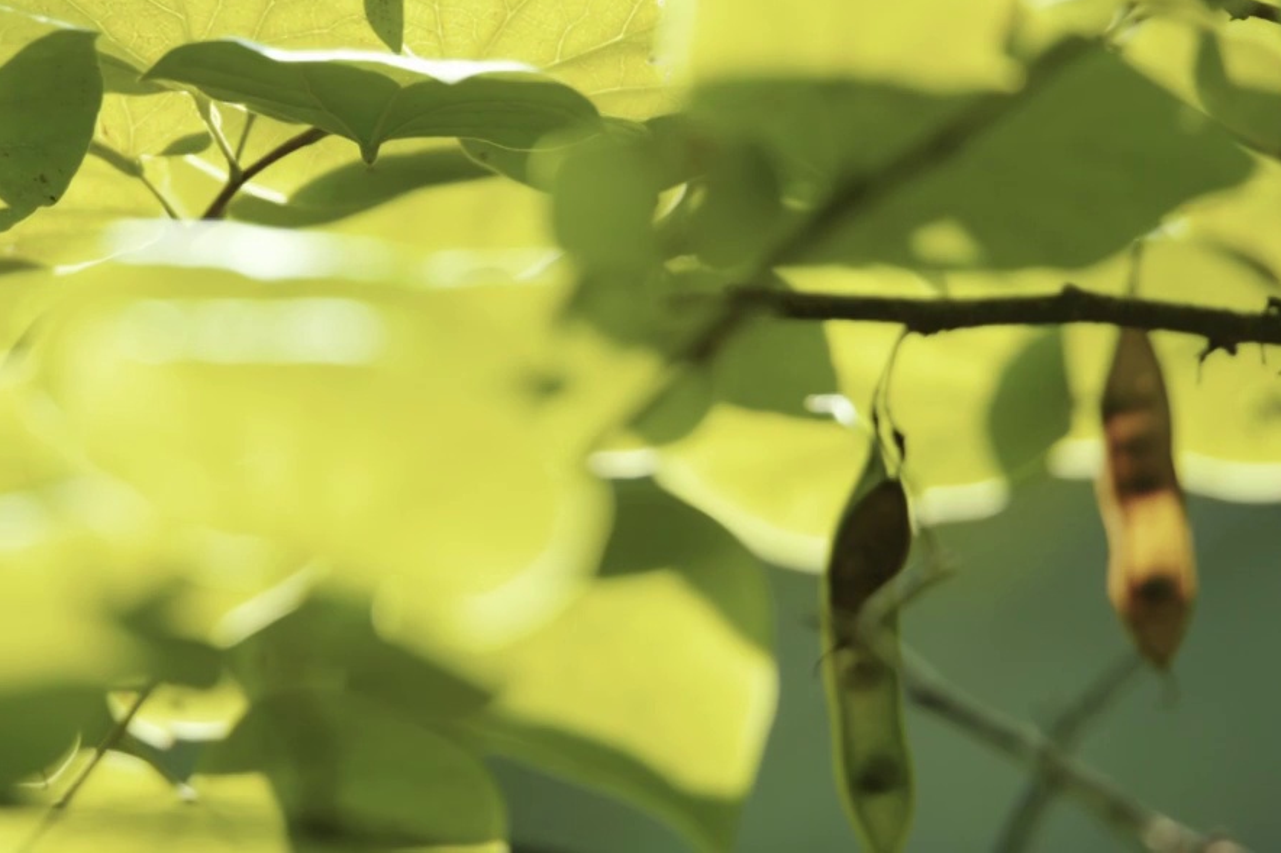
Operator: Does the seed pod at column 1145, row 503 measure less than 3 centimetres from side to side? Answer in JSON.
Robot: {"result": true}
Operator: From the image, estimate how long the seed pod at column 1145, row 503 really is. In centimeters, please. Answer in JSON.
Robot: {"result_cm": 6.5}
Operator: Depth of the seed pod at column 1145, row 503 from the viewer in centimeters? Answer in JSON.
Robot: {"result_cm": 46.6}
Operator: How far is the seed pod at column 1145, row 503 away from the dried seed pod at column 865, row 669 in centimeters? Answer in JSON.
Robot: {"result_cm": 8.7}
